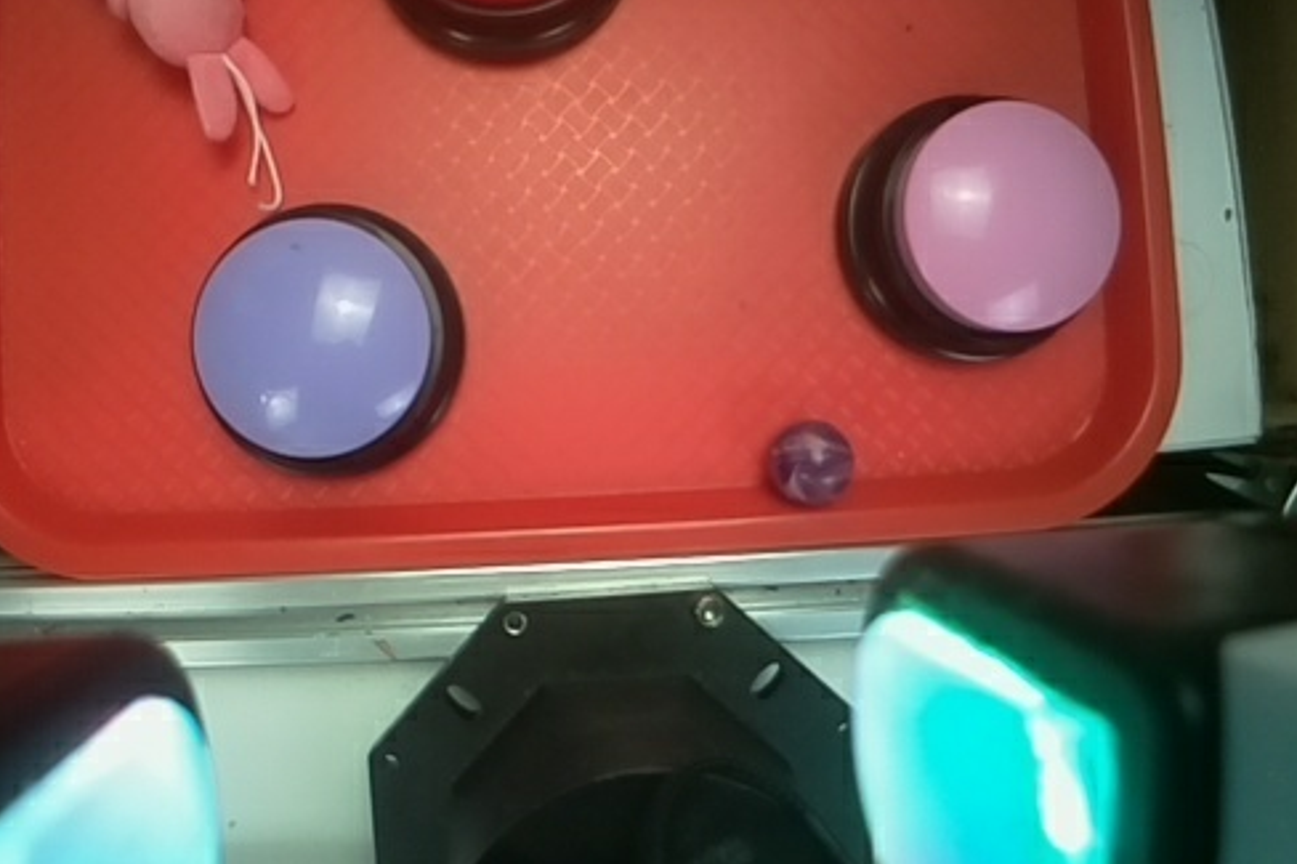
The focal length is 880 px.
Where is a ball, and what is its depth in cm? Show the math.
Location: (806, 463)
Edges: (766, 463), (854, 463)
Size in pixels = 854 - 766 = 88 px
True size ≈ 2.7 cm
Distance = focal length · true size / size in pixels = 880 · 2.7 / 88 = 27.0 cm
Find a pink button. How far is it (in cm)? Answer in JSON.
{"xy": [1005, 216], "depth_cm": 26.1}
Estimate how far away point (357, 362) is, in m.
0.255
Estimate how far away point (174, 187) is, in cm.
29.1
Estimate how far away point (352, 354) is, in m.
0.255
